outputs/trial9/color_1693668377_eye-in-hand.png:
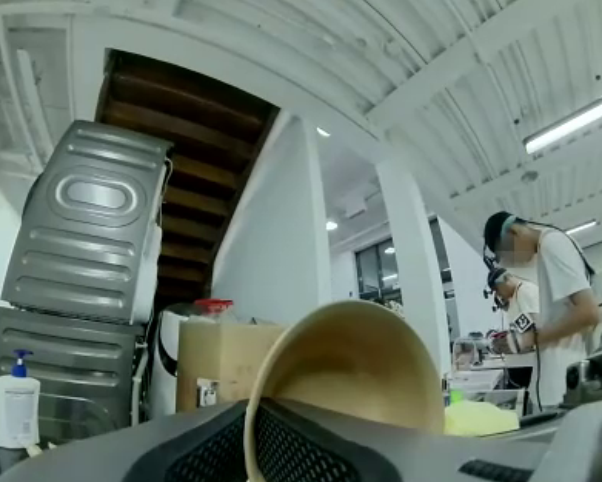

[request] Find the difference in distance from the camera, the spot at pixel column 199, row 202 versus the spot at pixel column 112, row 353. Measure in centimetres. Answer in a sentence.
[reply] I'd say 129.7 cm.
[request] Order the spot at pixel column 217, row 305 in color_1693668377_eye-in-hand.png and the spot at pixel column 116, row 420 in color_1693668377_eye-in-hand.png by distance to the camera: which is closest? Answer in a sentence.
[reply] The spot at pixel column 116, row 420 in color_1693668377_eye-in-hand.png sits closer.
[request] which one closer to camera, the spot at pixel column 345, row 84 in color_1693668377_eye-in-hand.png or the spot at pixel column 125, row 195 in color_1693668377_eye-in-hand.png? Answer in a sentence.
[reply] The spot at pixel column 125, row 195 in color_1693668377_eye-in-hand.png sits closer.
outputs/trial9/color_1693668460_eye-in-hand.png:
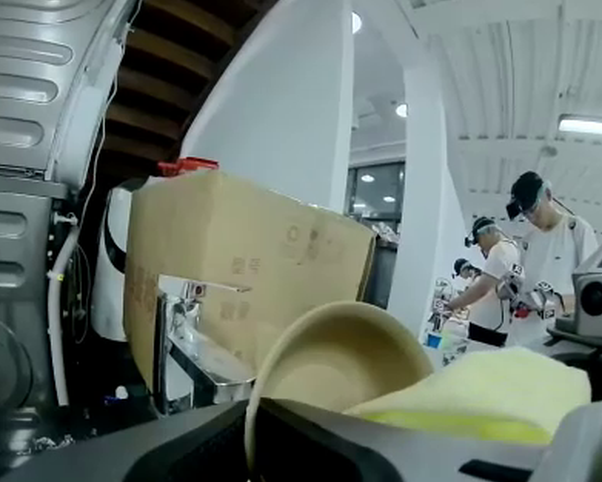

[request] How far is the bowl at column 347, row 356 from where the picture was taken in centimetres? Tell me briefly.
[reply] Approximately 13.9 cm.
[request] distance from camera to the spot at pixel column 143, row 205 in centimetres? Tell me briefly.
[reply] Around 46.8 cm.
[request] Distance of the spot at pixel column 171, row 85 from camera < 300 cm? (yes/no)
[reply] yes
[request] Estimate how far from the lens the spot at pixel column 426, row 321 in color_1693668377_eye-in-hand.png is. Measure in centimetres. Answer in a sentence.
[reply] Its depth is about 142.7 cm.
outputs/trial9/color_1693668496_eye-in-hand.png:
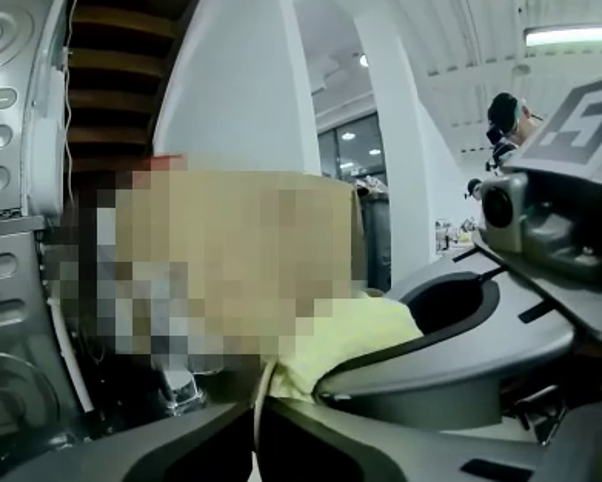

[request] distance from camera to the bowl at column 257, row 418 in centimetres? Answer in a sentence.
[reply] The bowl at column 257, row 418 sits about 8.1 cm away.
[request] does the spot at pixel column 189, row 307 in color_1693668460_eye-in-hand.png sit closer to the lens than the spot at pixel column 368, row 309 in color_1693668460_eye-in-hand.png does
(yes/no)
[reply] no
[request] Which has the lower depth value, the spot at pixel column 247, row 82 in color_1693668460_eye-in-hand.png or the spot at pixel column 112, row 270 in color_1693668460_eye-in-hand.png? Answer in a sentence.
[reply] That's the spot at pixel column 112, row 270 in color_1693668460_eye-in-hand.png.
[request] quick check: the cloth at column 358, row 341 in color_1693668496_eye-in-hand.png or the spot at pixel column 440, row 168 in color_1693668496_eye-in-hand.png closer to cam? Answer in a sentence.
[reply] That would be the cloth at column 358, row 341 in color_1693668496_eye-in-hand.png.
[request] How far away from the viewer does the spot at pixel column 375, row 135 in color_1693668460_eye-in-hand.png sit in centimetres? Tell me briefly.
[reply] About 430.7 cm from the camera.
